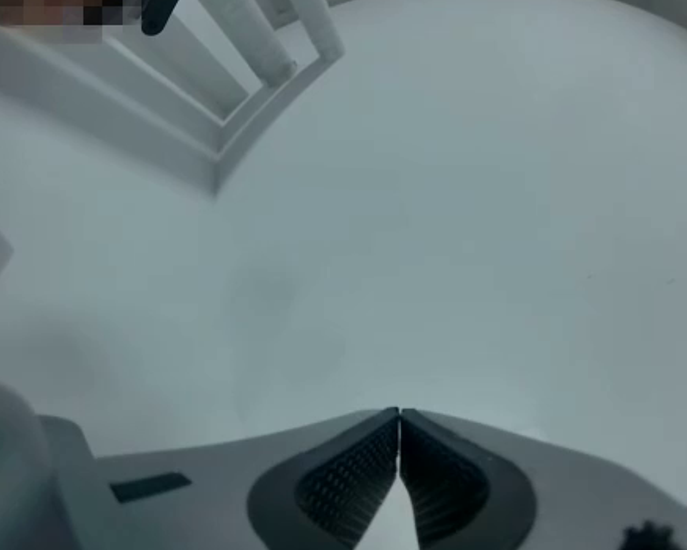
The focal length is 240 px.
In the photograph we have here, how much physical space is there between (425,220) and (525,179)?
0.271 metres

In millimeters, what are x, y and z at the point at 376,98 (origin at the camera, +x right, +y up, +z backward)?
(75, 533, -627)

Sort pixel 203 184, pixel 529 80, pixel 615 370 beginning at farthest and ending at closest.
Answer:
pixel 203 184 > pixel 529 80 > pixel 615 370

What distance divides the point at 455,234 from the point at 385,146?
12.03 inches

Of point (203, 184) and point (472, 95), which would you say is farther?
point (203, 184)

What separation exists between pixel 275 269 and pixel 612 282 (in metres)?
0.859

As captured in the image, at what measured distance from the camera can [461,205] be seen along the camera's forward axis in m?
0.495

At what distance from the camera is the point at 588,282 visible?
353 mm

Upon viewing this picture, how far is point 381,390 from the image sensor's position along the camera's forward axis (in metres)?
0.514

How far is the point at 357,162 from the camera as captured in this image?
0.615 metres

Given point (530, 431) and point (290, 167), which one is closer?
point (530, 431)

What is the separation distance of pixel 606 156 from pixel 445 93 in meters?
0.481

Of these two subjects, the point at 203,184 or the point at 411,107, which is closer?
the point at 411,107

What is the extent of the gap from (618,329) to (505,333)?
294mm

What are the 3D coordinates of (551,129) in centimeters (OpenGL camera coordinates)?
(51.6, 40.3, -42.0)

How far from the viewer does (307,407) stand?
1.910 ft

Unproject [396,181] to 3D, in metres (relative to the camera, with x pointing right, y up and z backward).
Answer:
(0.126, 0.236, -0.564)

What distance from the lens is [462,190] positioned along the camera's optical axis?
0.497 meters

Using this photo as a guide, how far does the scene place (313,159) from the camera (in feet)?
2.206

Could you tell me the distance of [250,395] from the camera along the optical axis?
2.152 ft

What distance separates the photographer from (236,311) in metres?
0.707

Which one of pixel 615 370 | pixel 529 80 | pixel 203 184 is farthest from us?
pixel 203 184

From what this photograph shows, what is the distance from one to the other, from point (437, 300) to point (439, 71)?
0.695 metres
